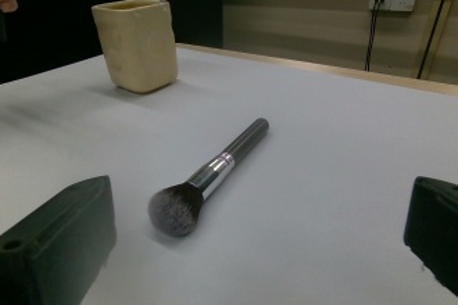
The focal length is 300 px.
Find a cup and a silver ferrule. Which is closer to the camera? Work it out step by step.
Cup: at (132, 21), depth ≈ 36.5 cm
Silver ferrule: at (210, 175), depth ≈ 23.6 cm
Depths: 23.6 < 36.5
Closer: silver ferrule
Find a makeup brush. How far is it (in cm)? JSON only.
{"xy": [175, 204], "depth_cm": 19.9}
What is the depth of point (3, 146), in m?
0.323
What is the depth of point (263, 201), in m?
0.231
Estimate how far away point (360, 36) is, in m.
1.362
